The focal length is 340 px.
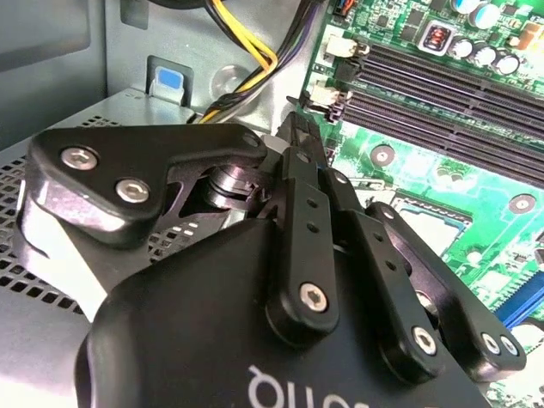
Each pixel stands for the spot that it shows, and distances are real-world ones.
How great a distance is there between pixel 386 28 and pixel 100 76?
153mm

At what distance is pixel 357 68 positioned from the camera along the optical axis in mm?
137

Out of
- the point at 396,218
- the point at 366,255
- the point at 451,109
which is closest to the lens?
the point at 366,255

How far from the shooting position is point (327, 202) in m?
0.105

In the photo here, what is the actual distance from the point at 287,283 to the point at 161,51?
159mm

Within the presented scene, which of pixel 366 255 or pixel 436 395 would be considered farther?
pixel 366 255

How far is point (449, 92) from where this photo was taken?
14.8 centimetres

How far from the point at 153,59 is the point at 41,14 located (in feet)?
0.177

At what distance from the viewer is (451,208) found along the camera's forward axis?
0.184 meters

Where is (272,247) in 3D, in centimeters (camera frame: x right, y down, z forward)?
(0.0, 1.1, 8.4)

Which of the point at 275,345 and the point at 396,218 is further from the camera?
the point at 396,218

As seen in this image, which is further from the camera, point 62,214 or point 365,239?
point 365,239

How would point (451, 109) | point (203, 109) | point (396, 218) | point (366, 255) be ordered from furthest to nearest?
1. point (203, 109)
2. point (451, 109)
3. point (396, 218)
4. point (366, 255)

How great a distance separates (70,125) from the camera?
14.7cm

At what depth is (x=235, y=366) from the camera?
0.055 m

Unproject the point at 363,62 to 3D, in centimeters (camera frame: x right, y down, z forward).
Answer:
(3.9, -6.1, 14.6)

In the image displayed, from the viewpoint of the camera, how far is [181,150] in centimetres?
9.3

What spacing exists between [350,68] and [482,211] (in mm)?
110

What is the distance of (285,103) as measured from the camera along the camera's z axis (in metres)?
0.180

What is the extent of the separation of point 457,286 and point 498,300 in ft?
0.455

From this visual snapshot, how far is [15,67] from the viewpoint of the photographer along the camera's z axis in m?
0.135

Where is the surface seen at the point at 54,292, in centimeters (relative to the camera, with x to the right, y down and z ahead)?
(-5.5, 2.3, 8.6)

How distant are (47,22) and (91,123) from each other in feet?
0.143
